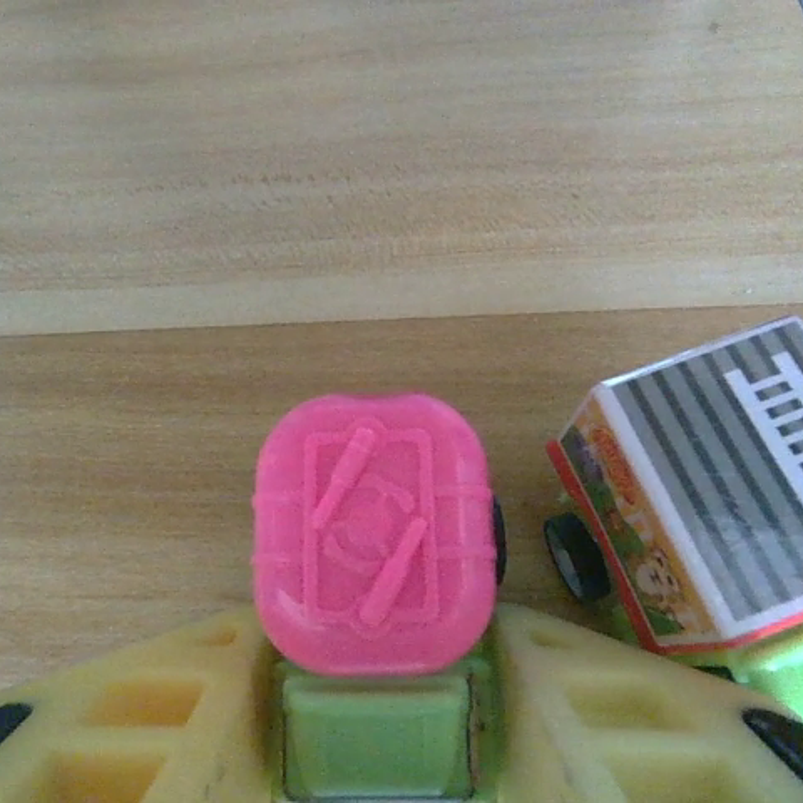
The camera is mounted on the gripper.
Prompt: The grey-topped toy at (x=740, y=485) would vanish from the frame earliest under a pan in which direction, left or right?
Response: left

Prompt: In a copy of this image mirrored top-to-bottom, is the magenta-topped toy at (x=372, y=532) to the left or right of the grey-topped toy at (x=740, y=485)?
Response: left

